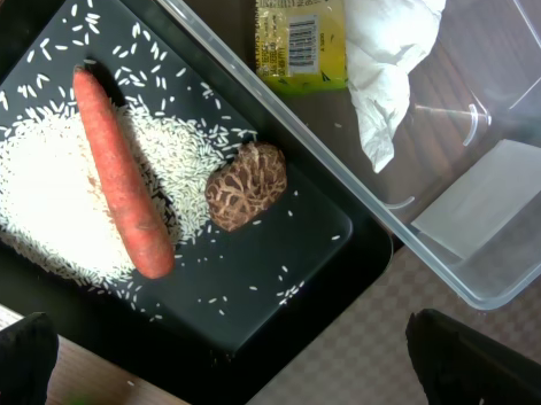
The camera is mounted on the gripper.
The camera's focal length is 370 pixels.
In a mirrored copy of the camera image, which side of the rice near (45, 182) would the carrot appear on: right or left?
left
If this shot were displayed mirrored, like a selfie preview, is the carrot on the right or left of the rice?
left
